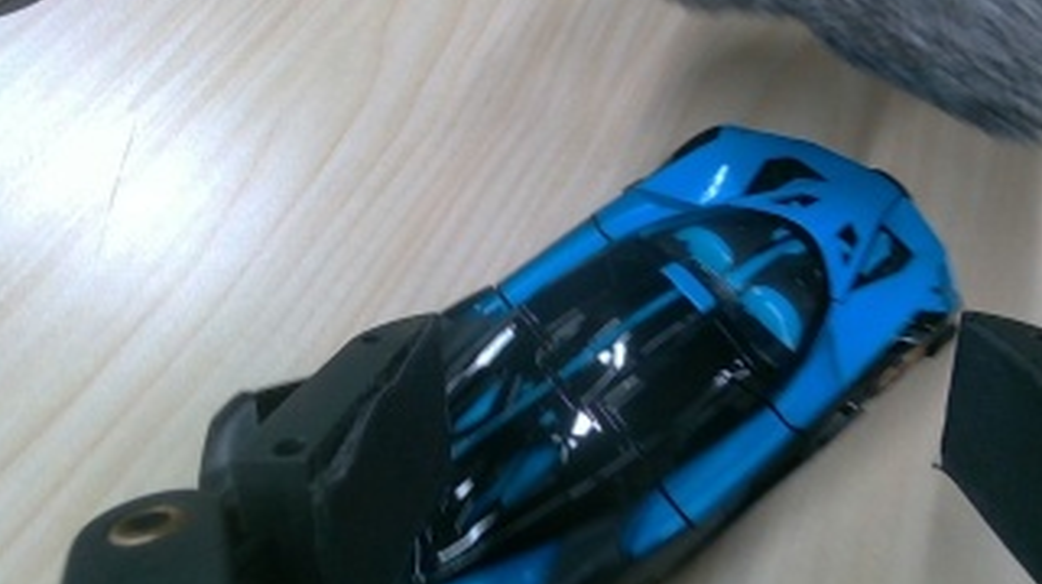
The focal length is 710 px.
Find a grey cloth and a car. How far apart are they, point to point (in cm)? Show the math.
Grey cloth: pixel (952, 4), depth ≈ 13.0 cm
Car: pixel (667, 358), depth ≈ 11.9 cm
Gap in the image plane ≈ 8.4 cm
Depth gap = 13.0 - 11.9 = 1.1 cm
Total distance = √(gap in the image plane² + depth gap²) = √(8.4² + 1.1²) = 8.5 cm
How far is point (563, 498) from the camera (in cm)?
11.3
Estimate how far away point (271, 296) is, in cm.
17.1
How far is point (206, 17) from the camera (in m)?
0.223
